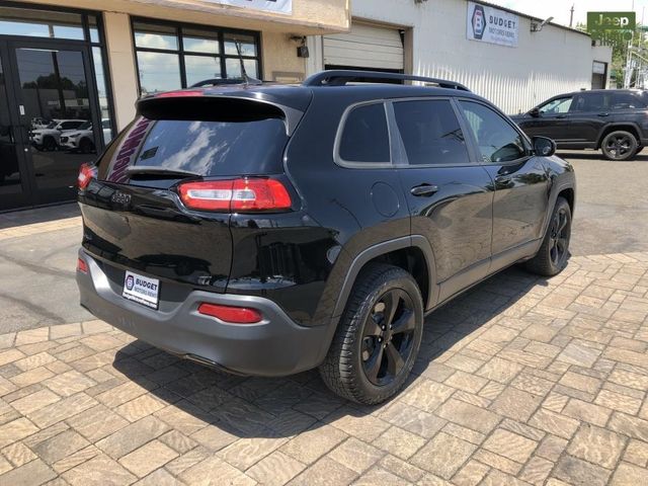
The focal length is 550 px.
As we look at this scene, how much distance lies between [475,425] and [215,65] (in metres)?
9.53

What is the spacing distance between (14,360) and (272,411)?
1889 mm

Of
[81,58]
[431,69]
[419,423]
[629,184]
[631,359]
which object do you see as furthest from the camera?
[431,69]

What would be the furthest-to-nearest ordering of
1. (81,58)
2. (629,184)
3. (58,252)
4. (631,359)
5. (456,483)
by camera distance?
1. (629,184)
2. (81,58)
3. (58,252)
4. (631,359)
5. (456,483)

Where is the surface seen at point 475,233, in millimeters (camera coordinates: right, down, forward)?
(1052, -67, 3805)

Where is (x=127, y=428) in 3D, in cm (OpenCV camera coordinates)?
(-104, 98, 288)

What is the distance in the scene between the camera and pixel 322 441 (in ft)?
9.08

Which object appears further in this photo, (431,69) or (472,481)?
(431,69)

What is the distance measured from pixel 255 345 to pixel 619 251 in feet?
16.9

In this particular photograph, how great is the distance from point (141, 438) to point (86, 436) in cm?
29

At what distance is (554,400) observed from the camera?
10.2 ft

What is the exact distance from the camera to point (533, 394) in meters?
3.19

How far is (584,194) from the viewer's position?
9.52 meters

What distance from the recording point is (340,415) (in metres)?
3.01

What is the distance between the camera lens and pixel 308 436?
9.22 feet

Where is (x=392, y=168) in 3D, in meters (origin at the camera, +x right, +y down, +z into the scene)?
(0.39, -0.42, 3.12)

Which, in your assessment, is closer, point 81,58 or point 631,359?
point 631,359

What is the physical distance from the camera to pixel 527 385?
3.29 m

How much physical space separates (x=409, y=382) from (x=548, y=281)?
8.13ft

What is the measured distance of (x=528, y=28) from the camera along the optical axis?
20891 mm

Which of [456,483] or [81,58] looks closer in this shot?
[456,483]

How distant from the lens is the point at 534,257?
5133 millimetres

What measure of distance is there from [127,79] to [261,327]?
8129 mm
